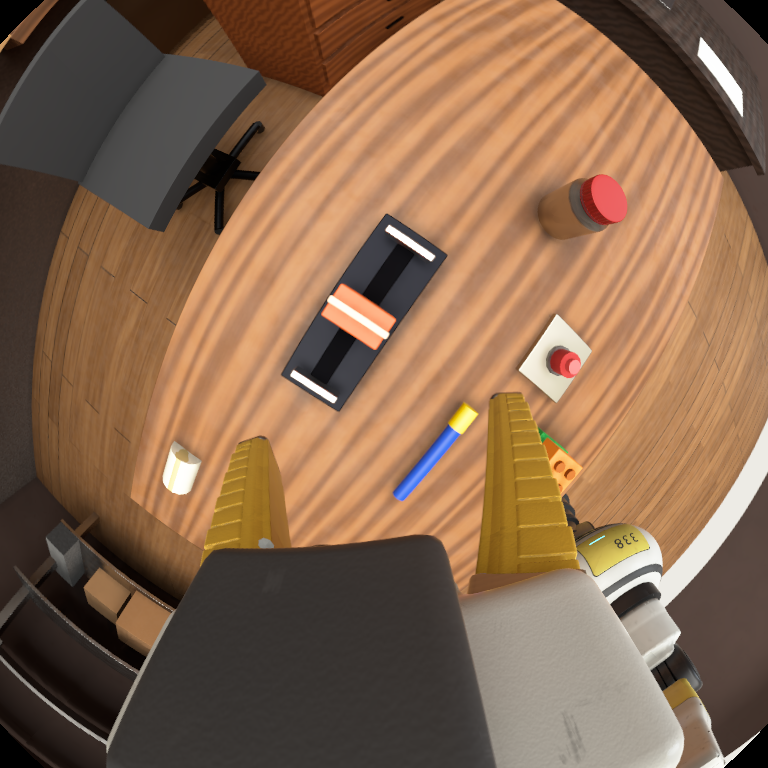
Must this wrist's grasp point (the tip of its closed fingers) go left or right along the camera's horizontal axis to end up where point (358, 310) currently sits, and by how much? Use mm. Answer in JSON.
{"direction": "left", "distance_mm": 24}

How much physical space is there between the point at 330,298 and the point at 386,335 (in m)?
0.070

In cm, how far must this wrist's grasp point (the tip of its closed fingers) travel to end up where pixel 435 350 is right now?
25.3

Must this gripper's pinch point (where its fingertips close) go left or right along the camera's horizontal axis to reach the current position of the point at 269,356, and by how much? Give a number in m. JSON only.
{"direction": "left", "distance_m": 0.152}

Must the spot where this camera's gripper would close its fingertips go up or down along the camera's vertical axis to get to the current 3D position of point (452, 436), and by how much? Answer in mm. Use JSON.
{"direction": "down", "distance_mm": 41}

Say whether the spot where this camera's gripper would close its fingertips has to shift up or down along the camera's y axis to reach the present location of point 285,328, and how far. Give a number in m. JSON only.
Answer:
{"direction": "up", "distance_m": 0.103}

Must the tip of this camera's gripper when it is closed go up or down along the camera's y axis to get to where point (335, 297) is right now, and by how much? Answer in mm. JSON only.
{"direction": "up", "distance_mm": 120}

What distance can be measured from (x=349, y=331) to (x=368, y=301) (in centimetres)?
3.7

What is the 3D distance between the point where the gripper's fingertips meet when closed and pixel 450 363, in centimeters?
26.0

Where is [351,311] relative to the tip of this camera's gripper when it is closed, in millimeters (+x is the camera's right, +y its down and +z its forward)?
(-31, -105, 144)

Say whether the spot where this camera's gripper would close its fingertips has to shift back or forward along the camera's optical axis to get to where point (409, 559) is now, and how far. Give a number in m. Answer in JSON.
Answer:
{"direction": "back", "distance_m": 0.139}

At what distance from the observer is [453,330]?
392 millimetres

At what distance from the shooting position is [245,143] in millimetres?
846

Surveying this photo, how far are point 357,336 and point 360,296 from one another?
0.042m

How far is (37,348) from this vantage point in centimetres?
107.9

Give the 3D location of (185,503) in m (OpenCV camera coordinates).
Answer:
(-0.373, 0.224, 0.467)

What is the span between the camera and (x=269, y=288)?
37.1cm

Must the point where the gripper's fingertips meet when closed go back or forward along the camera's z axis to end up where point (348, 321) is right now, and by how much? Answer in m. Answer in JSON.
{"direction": "forward", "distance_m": 0.151}

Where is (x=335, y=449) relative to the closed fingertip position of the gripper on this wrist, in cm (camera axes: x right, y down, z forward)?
(-6.8, 6.4, 26.9)

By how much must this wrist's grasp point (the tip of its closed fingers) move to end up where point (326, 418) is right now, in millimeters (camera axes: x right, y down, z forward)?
(-78, 18, 255)
